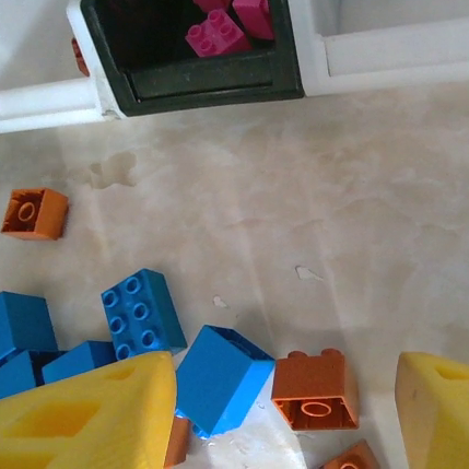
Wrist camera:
Scanning the photo from the right edge inward, does the blue brick at <223, 373> show up later than the blue lego at <12, 324>?
Answer:
no
Is the x-value of the blue brick at <223, 373> larger than that of the blue lego at <12, 324> in the image?
Answer:
yes
Suppose the black bin at <138, 10> moved straight down the image without any sideways drift. Would it end up in the right half of the frame?
Answer:
no
